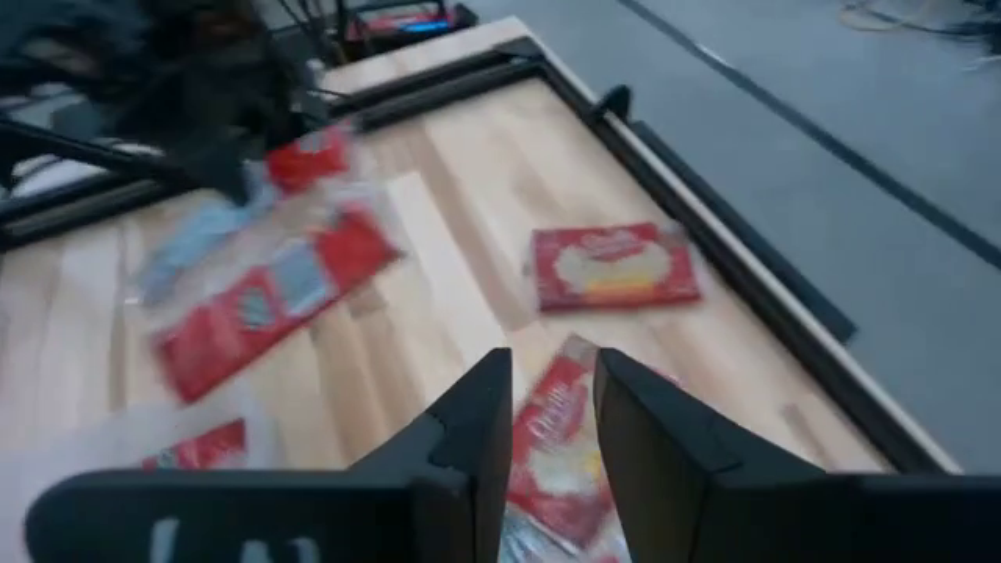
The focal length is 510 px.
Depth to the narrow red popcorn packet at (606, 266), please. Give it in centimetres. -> The depth of the narrow red popcorn packet at (606, 266) is 52.7 cm.
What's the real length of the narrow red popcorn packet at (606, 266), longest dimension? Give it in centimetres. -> Judging from the image, the narrow red popcorn packet at (606, 266) is about 15.9 cm long.
